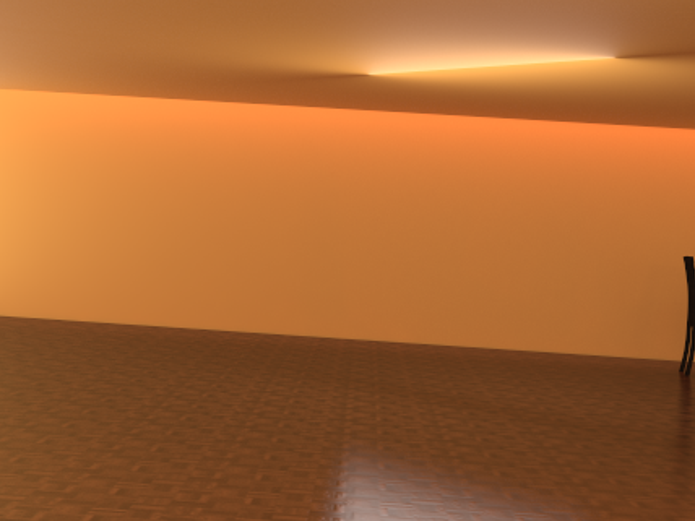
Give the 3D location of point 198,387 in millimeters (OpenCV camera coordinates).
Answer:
(-756, 643, 7308)

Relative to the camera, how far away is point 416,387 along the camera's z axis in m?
7.98

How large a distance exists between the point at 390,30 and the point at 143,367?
2.81 meters

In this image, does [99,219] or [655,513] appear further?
[99,219]

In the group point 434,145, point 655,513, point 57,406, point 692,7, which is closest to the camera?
point 655,513

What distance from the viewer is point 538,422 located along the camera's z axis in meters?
6.81

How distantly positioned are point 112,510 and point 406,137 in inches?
278

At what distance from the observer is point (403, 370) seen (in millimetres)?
8835

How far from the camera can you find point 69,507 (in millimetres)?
4182

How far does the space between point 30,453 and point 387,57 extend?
119 inches

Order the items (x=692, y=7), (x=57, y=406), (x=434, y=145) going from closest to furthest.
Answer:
(x=692, y=7), (x=57, y=406), (x=434, y=145)

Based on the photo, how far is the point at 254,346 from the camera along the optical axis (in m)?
9.83

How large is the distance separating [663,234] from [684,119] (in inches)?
57.3

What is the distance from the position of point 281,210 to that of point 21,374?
3.93 metres

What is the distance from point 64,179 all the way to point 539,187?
3.64 m

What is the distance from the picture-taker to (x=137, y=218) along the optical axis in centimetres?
1099

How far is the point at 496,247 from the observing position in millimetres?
10965

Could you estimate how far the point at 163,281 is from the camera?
11.0 metres

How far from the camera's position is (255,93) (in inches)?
380

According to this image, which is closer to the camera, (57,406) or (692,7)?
(692,7)

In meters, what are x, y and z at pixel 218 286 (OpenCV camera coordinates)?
(-0.99, 0.20, 11.00)

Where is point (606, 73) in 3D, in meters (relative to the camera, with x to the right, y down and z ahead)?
(1.31, -0.95, 7.32)

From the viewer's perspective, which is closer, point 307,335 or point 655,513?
point 655,513
